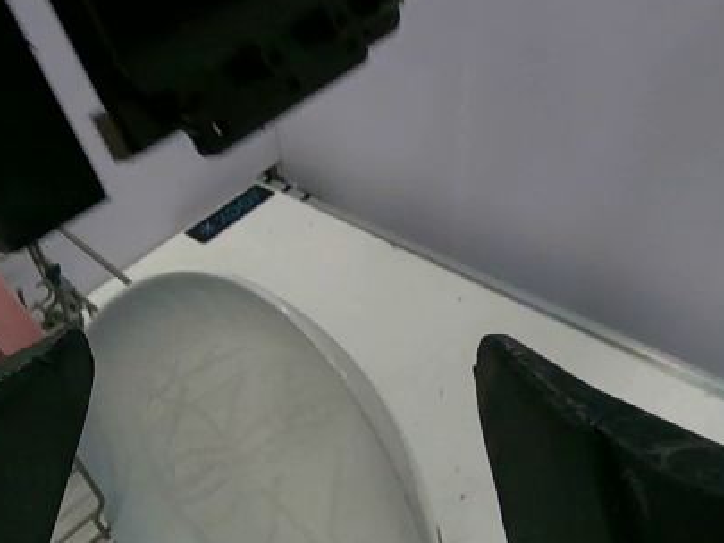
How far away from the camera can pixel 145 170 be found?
67.4 cm

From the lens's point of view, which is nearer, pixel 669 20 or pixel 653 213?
pixel 669 20

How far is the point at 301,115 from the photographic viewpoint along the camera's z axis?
2.480 ft

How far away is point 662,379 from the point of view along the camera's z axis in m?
0.57

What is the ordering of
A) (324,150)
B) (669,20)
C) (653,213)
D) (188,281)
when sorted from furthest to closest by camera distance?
(324,150)
(653,213)
(669,20)
(188,281)

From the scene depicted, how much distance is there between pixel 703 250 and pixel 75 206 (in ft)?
1.73

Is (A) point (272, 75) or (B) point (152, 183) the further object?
(B) point (152, 183)

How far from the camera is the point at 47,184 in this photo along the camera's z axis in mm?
117

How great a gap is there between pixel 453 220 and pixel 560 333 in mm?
155

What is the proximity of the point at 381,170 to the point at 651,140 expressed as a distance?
272mm

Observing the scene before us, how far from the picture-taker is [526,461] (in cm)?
11.6

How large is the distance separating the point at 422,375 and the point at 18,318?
1.049 feet

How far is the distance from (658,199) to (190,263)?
0.42m

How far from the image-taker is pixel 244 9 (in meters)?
0.12

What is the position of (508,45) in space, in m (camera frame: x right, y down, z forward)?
(0.113, -0.176, 0.556)

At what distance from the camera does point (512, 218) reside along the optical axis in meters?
0.65

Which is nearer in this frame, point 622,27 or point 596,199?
point 622,27

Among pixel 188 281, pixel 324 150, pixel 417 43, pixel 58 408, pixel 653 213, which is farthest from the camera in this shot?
pixel 324 150

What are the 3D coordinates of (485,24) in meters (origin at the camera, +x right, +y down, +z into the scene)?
(0.096, -0.195, 0.559)

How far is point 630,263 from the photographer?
59.7 centimetres

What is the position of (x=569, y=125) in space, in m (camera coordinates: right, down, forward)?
(0.161, -0.114, 0.562)

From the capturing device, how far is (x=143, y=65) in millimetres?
105

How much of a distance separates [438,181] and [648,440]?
1.973 ft
